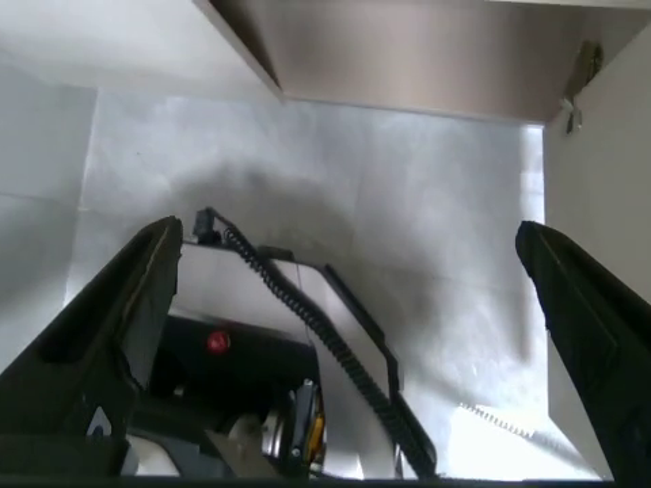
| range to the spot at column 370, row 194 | 32 inches. |
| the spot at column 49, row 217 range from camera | 33 inches. |
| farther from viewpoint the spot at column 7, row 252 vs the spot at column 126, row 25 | The spot at column 7, row 252. |
